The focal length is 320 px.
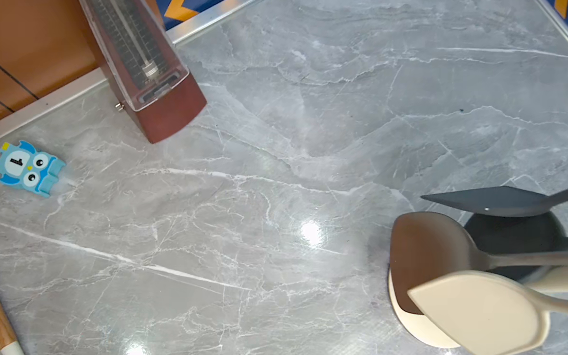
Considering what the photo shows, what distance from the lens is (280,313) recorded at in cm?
38.5

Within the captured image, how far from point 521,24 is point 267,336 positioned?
0.59 meters

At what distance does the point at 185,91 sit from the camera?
16.10 inches

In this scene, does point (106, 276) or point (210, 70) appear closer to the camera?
point (106, 276)

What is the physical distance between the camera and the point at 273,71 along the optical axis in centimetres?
48.0

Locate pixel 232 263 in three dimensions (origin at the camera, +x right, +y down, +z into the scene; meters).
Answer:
(-0.065, 0.103, 0.398)

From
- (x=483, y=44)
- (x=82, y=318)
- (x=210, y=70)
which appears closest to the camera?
(x=82, y=318)

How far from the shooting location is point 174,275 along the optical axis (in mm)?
389

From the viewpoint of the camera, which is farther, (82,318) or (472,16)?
(472,16)

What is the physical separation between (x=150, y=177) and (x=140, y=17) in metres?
0.18

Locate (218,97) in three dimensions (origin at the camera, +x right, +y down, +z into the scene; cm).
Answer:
(-9.1, -10.1, 46.2)

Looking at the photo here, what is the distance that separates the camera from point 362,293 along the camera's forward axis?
39.9cm

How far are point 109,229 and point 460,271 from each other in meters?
0.39

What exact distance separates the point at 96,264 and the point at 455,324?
401 mm

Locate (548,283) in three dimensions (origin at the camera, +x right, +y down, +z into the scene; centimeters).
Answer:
(19.7, 7.5, 23.3)

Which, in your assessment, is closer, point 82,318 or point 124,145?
point 82,318

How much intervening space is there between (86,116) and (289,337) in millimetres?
377

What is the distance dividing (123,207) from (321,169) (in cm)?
26.1

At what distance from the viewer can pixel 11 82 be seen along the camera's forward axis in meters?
0.42

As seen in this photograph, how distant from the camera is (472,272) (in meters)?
0.25

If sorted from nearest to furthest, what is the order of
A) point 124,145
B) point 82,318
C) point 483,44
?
point 82,318, point 124,145, point 483,44

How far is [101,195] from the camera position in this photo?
16.17 inches

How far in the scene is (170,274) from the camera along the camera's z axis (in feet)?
1.28
